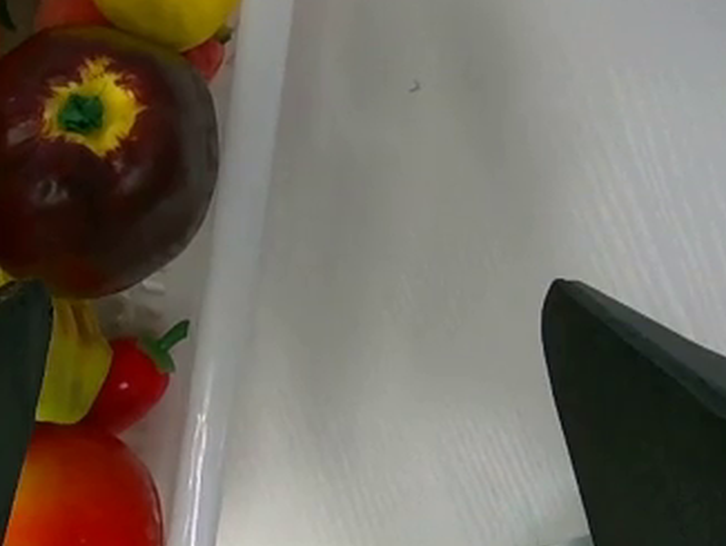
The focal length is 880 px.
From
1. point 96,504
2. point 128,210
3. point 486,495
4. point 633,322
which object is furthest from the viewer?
point 486,495

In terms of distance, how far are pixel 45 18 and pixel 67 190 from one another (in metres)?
0.093

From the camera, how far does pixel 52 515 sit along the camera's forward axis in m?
0.257

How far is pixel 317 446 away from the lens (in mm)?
356

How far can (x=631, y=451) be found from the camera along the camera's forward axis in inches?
4.63

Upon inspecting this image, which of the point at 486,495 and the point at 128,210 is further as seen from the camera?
the point at 486,495

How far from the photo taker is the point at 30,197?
8.15 inches

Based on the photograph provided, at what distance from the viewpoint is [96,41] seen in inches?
8.30

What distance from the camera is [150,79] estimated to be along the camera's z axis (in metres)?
0.210

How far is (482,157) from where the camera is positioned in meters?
0.332

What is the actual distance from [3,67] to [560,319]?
5.97 inches

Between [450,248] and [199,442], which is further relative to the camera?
[450,248]

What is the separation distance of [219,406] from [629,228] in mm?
173

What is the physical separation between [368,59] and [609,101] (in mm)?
91

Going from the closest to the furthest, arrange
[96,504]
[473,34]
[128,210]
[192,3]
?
[128,210] < [192,3] < [96,504] < [473,34]

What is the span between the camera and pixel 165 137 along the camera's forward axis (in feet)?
0.699

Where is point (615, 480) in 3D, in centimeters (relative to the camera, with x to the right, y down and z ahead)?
(3.4, 2.8, 12.4)

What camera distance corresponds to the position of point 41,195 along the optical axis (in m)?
0.206

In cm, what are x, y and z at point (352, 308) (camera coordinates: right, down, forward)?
(-0.4, 1.3, 34.5)

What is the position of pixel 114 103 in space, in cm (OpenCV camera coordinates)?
(-6.0, -4.1, 20.6)

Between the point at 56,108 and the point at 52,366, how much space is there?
0.089m

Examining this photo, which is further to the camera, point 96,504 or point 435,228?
point 435,228

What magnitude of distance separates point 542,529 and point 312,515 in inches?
3.55
